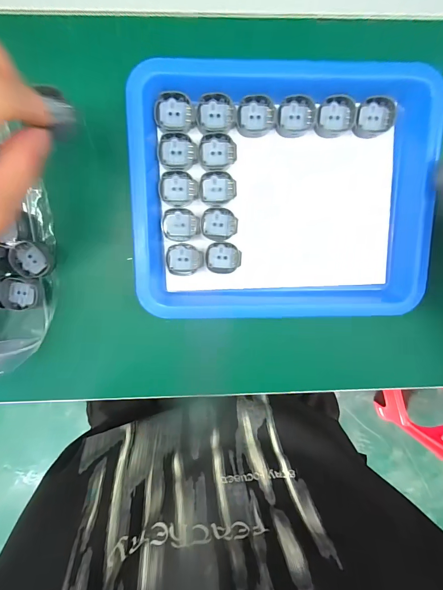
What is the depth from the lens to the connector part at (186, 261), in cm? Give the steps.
Opposite edges: (165, 259), (203, 259)
Actual span across the view ≈ 2.9 cm
Span in pixels = 203 − 165 = 38 px
Focal length ≈ 300 px
Depth = focal length × actual span / span in pixels = 300 × 2.9 / 38 = 22.9 cm
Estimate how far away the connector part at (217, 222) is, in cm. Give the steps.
Opposite edges: (201, 224), (237, 224)
Actual span across the view ≈ 2.8 cm
Span in pixels = 237 − 201 = 36 px
Depth = focal length × actual span / span in pixels = 300 × 2.8 / 36 = 23.3 cm
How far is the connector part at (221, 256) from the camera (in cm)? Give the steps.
Opposite edges: (205, 258), (241, 258)
Actual span across the view ≈ 2.8 cm
Span in pixels = 241 − 205 = 36 px
Depth = focal length × actual span / span in pixels = 300 × 2.8 / 36 = 23.3 cm
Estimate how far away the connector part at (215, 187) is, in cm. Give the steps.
Opposite edges: (199, 189), (236, 189)
Actual span across the view ≈ 2.7 cm
Span in pixels = 236 − 199 = 37 px
Depth = focal length × actual span / span in pixels = 300 × 2.7 / 37 = 21.9 cm
